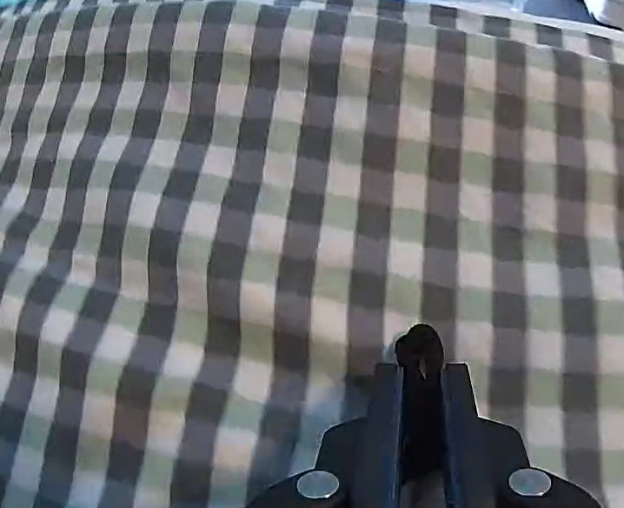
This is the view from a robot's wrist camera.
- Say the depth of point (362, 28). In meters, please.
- Somewhere near 0.154 meters.
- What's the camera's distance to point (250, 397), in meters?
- Estimated at 0.119 meters.
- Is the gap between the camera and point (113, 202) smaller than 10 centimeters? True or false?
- False.
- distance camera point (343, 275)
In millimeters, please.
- I'd say 134 millimeters.
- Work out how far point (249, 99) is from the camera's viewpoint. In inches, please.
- 6.1 inches or so.
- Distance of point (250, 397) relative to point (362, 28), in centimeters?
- About 11.2 centimeters.
